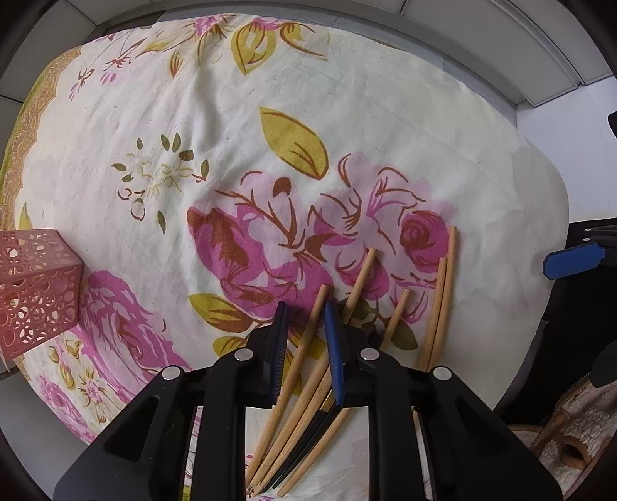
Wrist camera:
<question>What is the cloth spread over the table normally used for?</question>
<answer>It is normally used to cover and protect a table and make it look nice.</answer>
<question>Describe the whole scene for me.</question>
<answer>A black gripper reaches over a table covered with a white cloth printed with pink flowers and yellow leaves. Several thin, light brown sticks lie on the cloth near the gripper's fingers. A pink object with a cut-out lace-like pattern sits at the left edge.</answer>
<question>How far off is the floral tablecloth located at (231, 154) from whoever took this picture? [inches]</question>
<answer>4.7 in.</answer>
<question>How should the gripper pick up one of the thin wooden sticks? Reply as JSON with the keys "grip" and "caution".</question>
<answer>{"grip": "Close the fingers gently around the middle of a single stick.", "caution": "Avoid squeezing or bending it hard, since thin wood can snap."}</answer>
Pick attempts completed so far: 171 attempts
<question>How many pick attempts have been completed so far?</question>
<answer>So far, 171 attempts have been completed.</answer>
